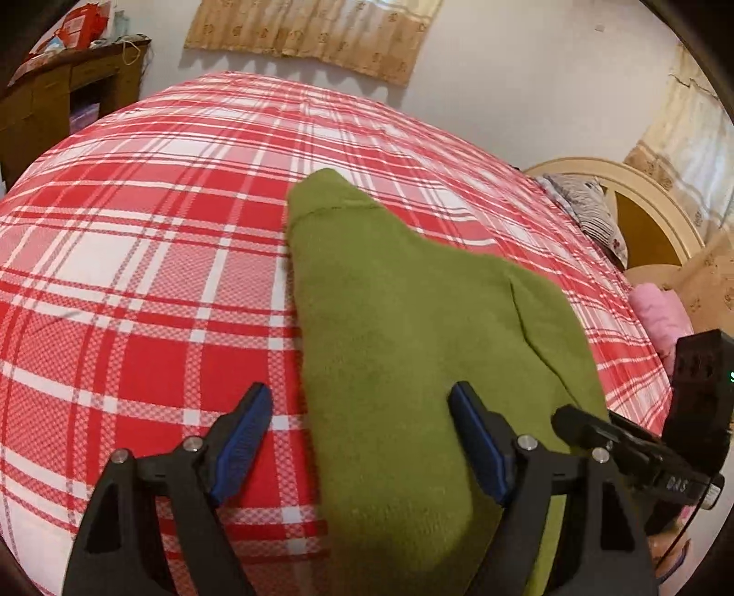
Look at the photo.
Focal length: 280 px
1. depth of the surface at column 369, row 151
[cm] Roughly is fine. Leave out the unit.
37
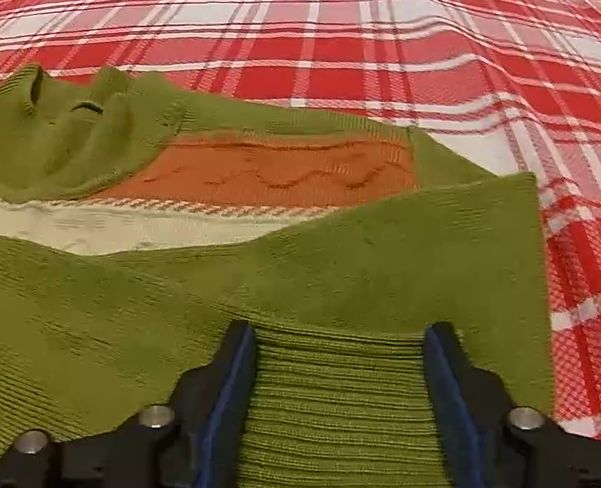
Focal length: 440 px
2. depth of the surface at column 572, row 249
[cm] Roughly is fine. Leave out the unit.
15
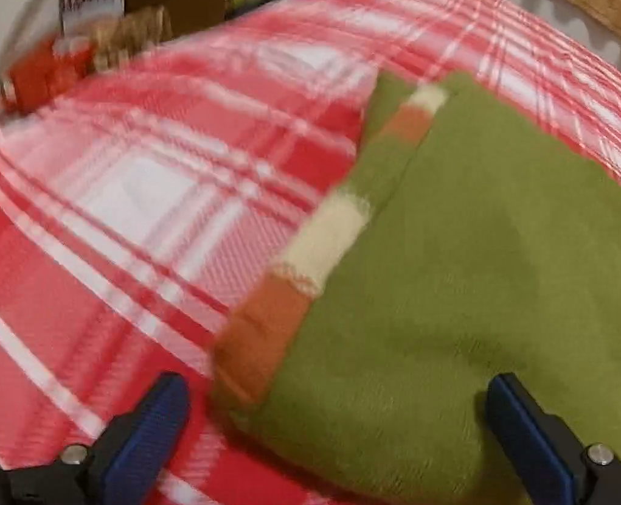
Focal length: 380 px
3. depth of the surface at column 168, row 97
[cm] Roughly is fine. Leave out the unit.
18
